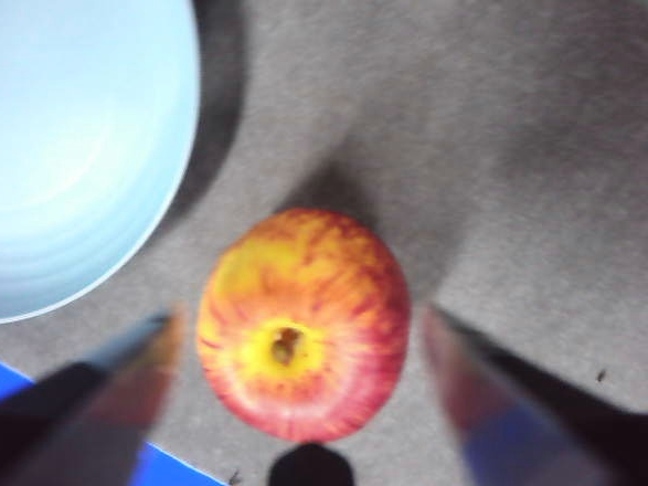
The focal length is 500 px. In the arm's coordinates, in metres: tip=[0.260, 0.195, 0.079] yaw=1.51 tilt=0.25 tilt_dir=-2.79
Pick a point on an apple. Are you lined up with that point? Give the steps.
Apple: pixel (305, 324)
Going straight down, the gripper lands at: (303, 315)
Offset right in the picture ≈ 0.000 m
Offset up in the picture ≈ -0.002 m
Picture right, in the arm's axes = (cos(yaw), sin(yaw)) = (cos(1.51), sin(1.51)) = (0.061, 0.998)
Picture up, in the arm's axes = (-sin(yaw), cos(yaw)) = (-0.998, 0.061)
Move = offset right · picture right + offset up · picture up = 0.000 · (0.061, 0.998) + (-0.002) · (-0.998, 0.061) = (0.002, 0.000) m
Goal = tip + move = (0.260, 0.195) + (0.002, 0.000) = (0.262, 0.195) m
Length of the move = √(0.002² + 0.000²) = 0.002 m
Lined up (within 0.02 m)? 0.002 < 0.02, so yes
